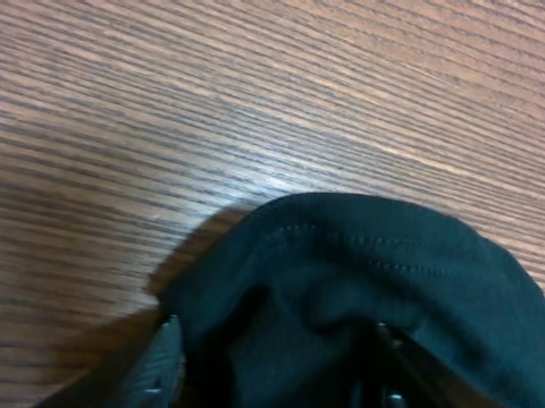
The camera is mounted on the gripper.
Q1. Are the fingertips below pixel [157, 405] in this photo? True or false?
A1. False.

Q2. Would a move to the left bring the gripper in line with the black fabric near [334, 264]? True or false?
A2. False

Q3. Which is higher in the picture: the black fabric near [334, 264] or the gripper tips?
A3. The black fabric near [334, 264].

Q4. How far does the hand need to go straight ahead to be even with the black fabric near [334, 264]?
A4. Approx. 0.9 inches.

